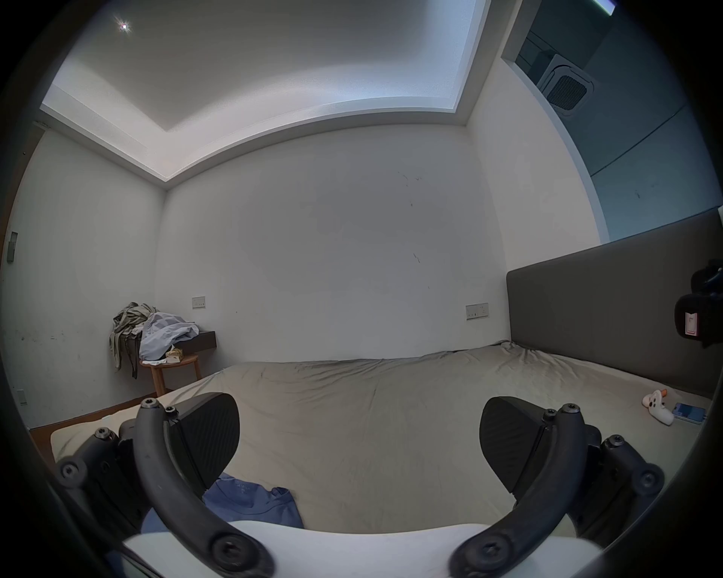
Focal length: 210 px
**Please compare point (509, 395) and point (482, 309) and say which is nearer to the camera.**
point (509, 395)

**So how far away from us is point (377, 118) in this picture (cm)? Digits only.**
141

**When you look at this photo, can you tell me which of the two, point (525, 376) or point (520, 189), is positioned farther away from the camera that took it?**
point (520, 189)

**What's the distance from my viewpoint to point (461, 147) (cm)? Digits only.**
141

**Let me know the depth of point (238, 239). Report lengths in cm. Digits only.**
152

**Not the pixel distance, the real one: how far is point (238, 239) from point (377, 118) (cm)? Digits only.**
152

